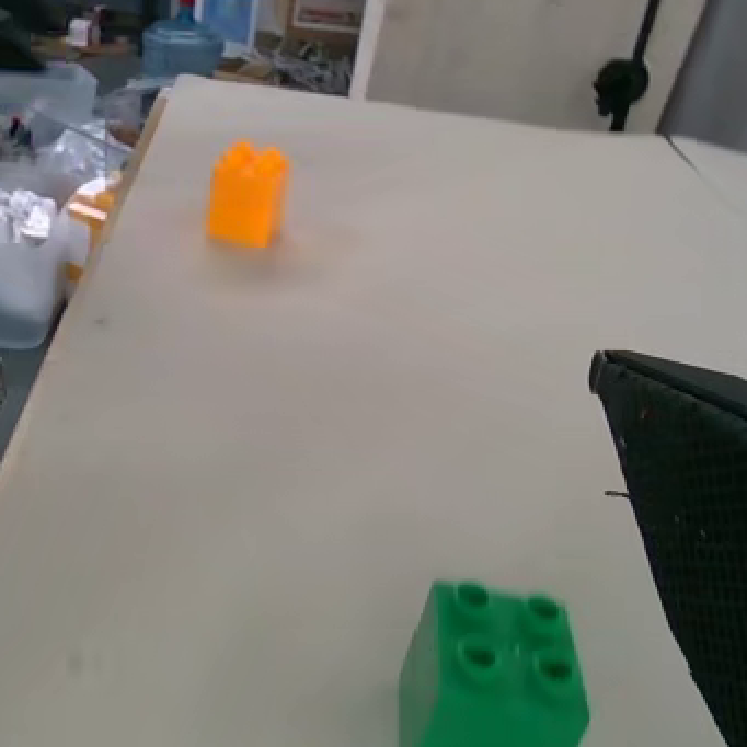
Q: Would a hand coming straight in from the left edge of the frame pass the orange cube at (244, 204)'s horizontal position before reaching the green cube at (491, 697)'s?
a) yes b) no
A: a
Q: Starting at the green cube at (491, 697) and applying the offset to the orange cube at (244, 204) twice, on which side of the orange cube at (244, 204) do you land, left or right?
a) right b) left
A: b
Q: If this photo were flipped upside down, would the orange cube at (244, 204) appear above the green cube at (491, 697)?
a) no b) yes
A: a
